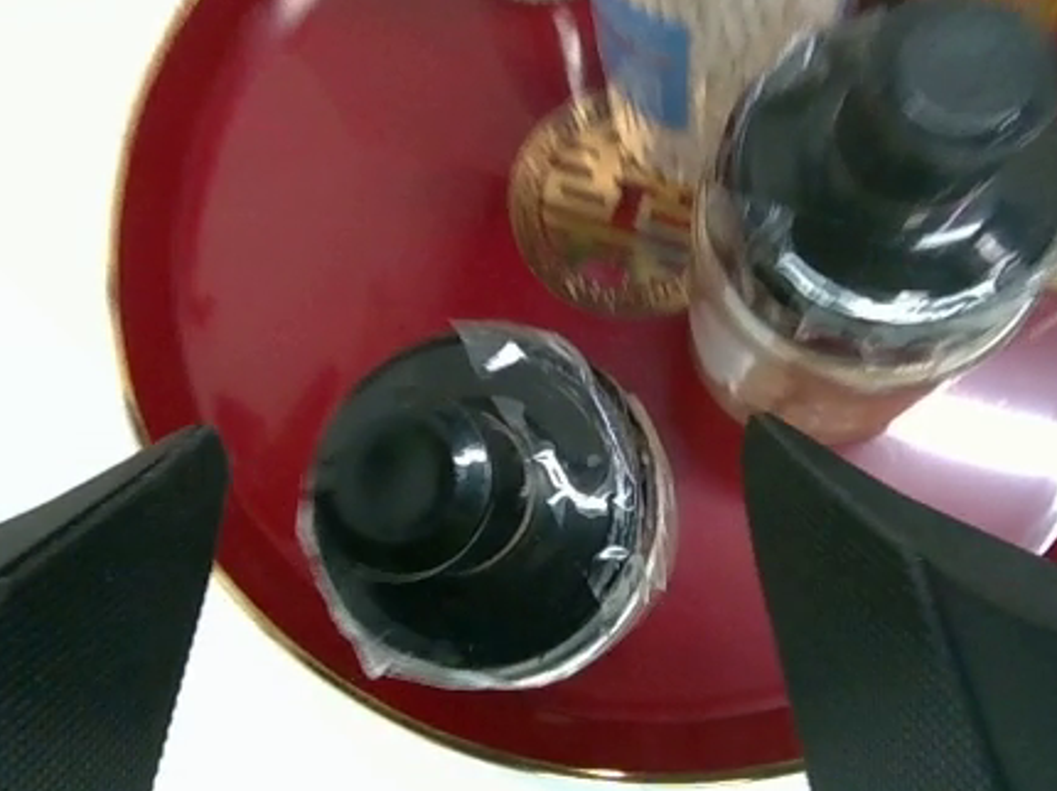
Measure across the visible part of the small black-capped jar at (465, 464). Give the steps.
Real size: about 5.7 cm
Endpoints: (411, 350), (566, 676)
Size in pixels = sqrt((566 - 411)^2 + (676 - 350)^2) = 361 px
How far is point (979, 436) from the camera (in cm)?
24.6
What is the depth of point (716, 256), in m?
0.17
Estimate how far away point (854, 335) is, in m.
0.16
